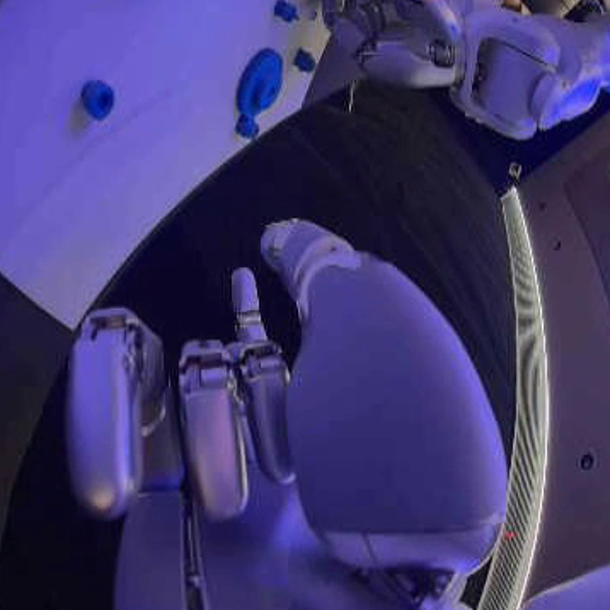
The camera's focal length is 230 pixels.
What is the depth value of the spot at pixel (x=491, y=375), in centimetres? Tell me briefly.
The spot at pixel (x=491, y=375) sits about 105.5 centimeters away.
Depth estimate for the spot at pixel (x=505, y=356), please. I need it in centimetres. Tell me briefly.
It's 116.9 centimeters away.
By what amount is the spot at pixel (x=305, y=84) deeper than the spot at pixel (x=251, y=111), in centimetres? Tell me briefly.
About 8.5 centimeters further away.
From the camera, how far is the spot at pixel (x=420, y=218), in centimetres? Tell me briefly.
I'd estimate 102.4 centimeters.
The spot at pixel (x=457, y=275) is how far from the camera, in centimetres? Tell me briefly.
106.8 centimeters, roughly.
How far from the camera would you say the spot at pixel (x=128, y=159) is, in centimetres? Tell me briefly.
The spot at pixel (x=128, y=159) sits about 11.9 centimeters away.
